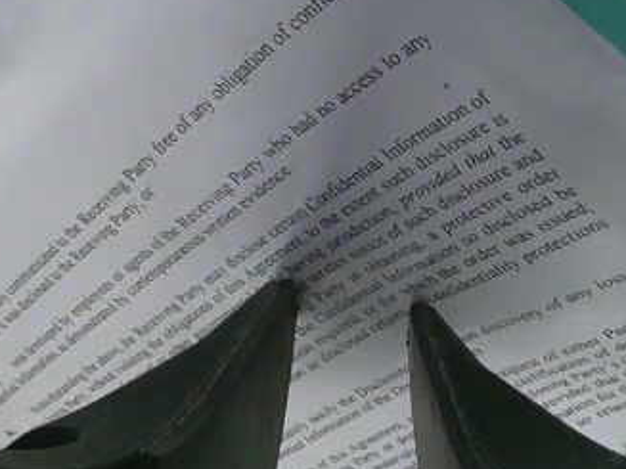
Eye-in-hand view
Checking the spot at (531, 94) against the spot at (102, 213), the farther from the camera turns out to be the spot at (102, 213).
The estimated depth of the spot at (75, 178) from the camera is 14.6 cm.
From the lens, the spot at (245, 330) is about 12.8 cm away.
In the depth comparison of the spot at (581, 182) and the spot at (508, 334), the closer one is the spot at (581, 182).
